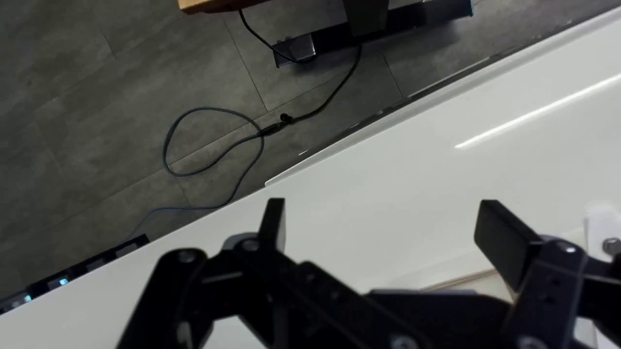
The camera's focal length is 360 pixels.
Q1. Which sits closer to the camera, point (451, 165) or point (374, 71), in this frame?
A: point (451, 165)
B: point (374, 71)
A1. A

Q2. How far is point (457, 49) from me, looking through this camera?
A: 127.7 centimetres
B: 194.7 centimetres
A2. A

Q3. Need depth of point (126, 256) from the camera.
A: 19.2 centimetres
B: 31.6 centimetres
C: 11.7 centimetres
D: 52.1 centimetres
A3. D

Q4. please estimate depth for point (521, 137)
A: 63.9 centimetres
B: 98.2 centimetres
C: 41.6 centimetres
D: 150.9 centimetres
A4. C

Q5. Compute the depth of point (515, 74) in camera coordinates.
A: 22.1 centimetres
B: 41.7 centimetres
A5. B

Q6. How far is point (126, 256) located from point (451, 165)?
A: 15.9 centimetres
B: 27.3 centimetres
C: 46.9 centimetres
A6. C

